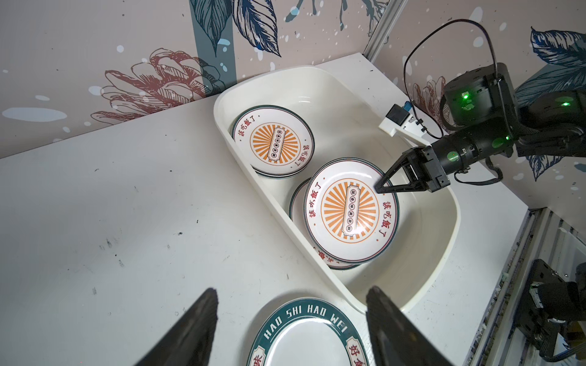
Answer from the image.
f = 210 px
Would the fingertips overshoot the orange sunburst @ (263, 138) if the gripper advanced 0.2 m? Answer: No
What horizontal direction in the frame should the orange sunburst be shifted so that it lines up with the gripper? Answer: right
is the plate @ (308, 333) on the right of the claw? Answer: Yes
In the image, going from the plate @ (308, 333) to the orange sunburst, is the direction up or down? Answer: up
